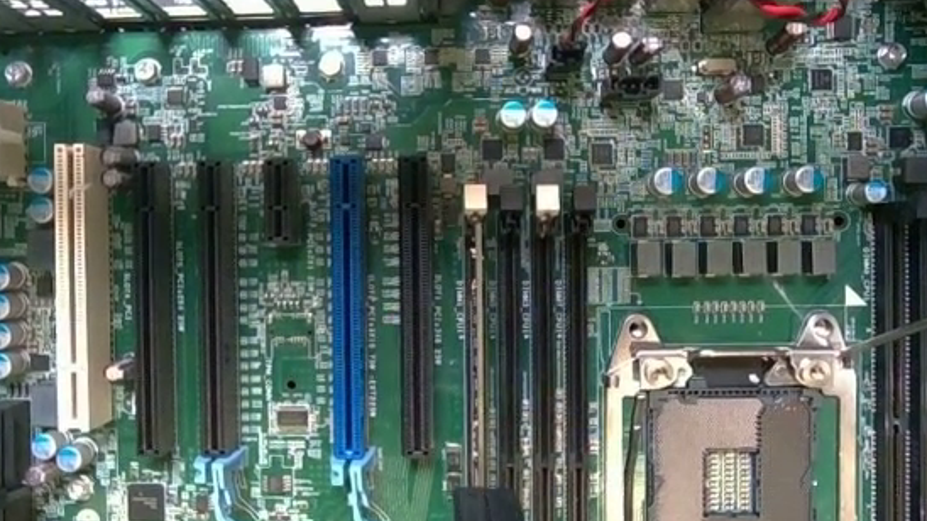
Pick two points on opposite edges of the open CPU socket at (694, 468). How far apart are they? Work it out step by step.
Real size ≈ 7.6 cm
Edges: (606, 470), (854, 466)
Apparent size = sqrt((854 - 606)^2 + (470 - 466)^2) = 248 px
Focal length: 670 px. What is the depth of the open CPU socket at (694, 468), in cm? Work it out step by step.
Distance from the camera = focal length * real size / apparent size = 670 * 7.6 / 248 = 20.5 cm
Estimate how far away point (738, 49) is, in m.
0.20
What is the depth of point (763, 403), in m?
0.20
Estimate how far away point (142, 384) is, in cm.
20.3
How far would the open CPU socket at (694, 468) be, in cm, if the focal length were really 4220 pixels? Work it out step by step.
Distance from the camera = focal length * real size / apparent size = 4220 * 7.6 / 248 = 129.3 cm
